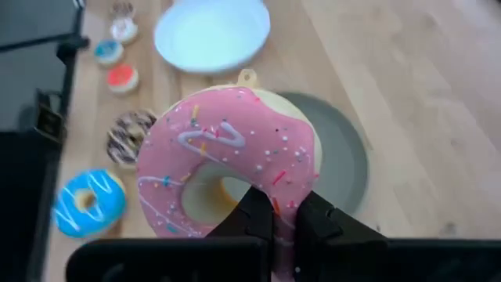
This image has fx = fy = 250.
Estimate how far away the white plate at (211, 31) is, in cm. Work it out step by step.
Real size ≈ 18.5 cm
Opposite edges: (154, 36), (267, 36)
Size in the image = 267 − 154 = 113 px
Distance from the camera = focal length × real size ÷ size in the image = 250 × 18.5 ÷ 113 = 40.9 cm
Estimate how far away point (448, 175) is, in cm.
29.5
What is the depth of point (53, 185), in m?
0.34
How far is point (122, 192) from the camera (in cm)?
31.0
